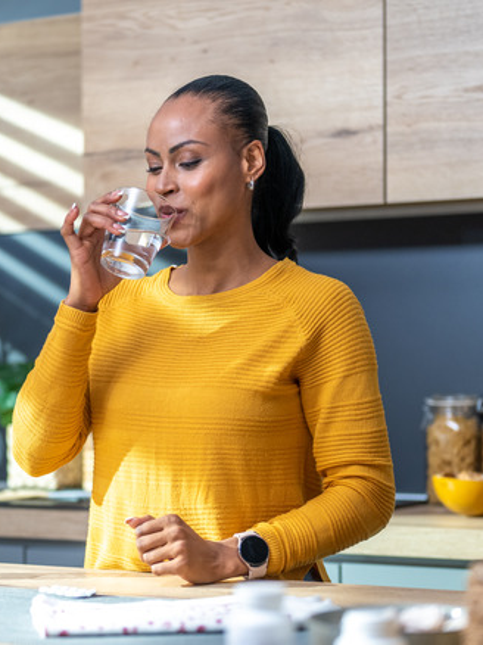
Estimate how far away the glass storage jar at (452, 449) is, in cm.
296.7
